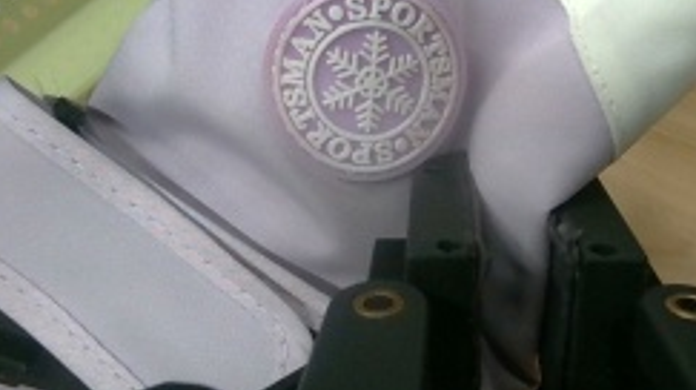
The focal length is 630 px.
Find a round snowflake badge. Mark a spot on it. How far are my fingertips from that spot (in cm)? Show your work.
Where the fingertips would meet: pixel (486, 216), depth ≈ 11.2 cm
Round snowflake badge: pixel (368, 73), depth ≈ 9.1 cm
Ahead = object depth - fingertip depth = 9.1 - 11.2 = -2.1 cm
Right of the fingertips ≈ -1.9 cm
Down from the fingertips ≈ -2.2 cm
Straight-line distance = √(ahead² + right² + down²) = √((-2.1)² + (-1.9)² + (-2.2)²) = 3.6 cm
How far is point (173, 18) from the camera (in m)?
0.094
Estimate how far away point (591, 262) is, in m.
0.078
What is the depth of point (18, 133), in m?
0.093
